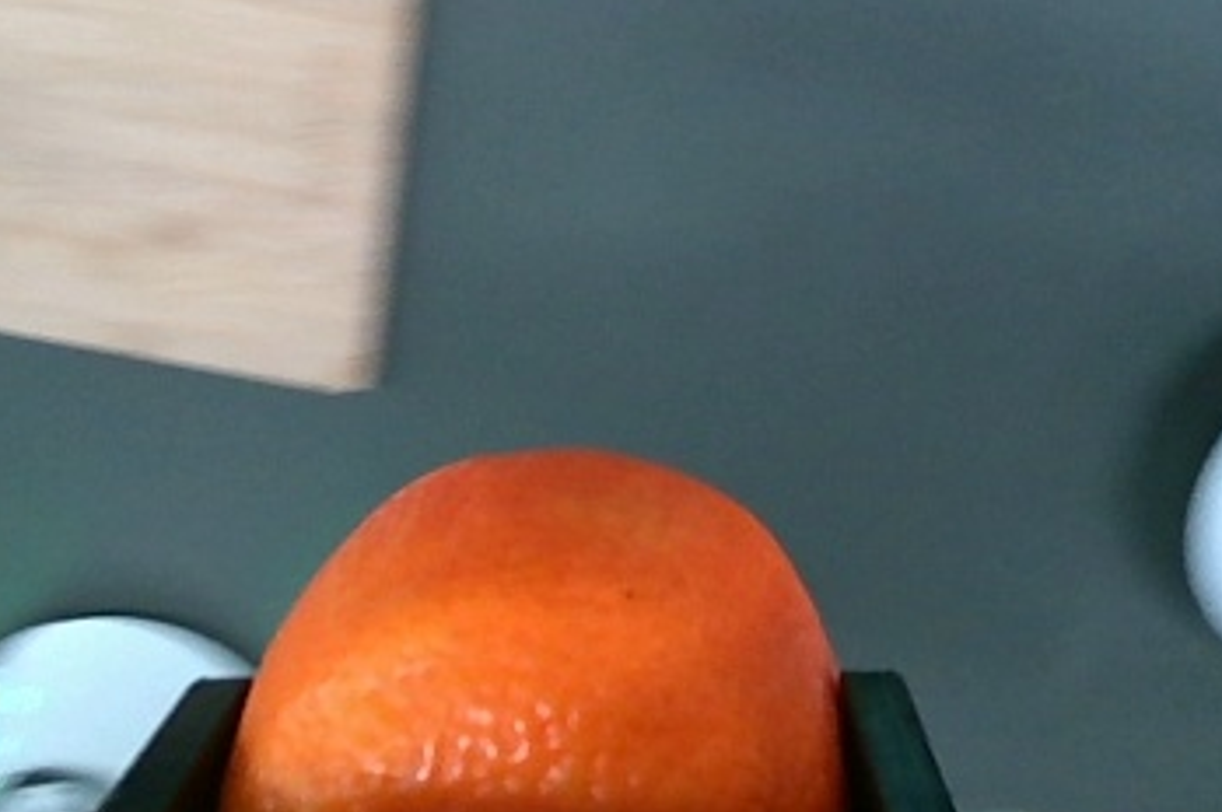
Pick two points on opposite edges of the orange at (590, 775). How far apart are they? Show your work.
Physical size ≈ 6.0 cm
Opposite edges: (229, 775), (842, 775)
Apparent size = 842 − 229 = 613 px
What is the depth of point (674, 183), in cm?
54.3
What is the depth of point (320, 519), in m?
0.628
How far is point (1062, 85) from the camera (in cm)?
51.9
